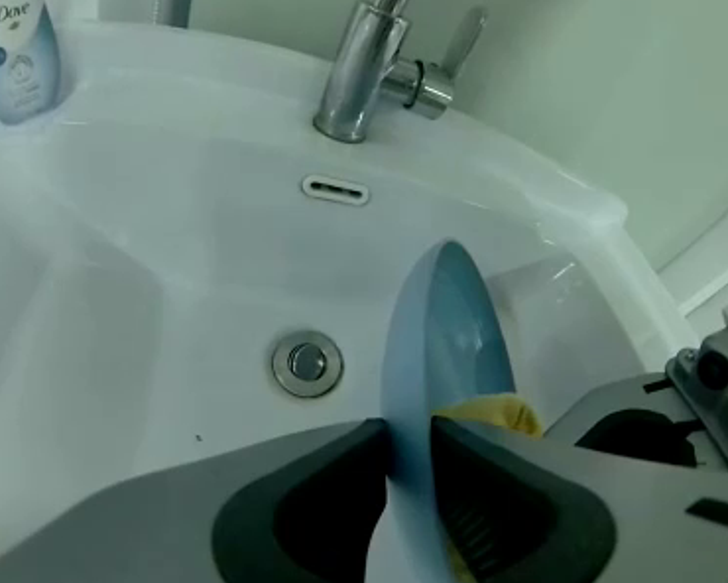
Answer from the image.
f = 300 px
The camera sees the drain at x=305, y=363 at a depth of 0.27 m.
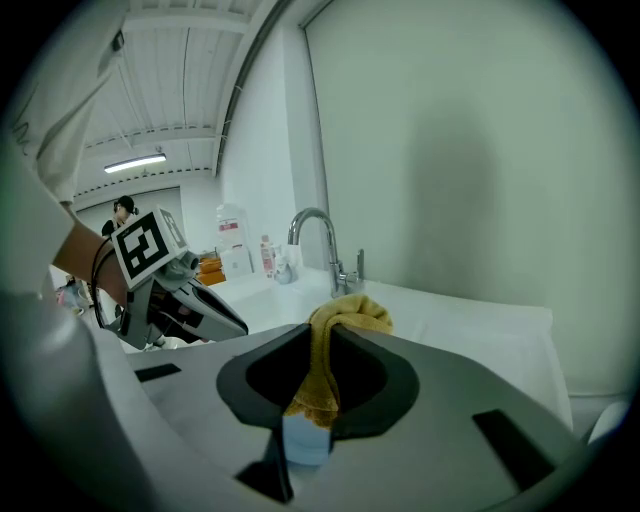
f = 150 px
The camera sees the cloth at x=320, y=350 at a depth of 0.10 m.
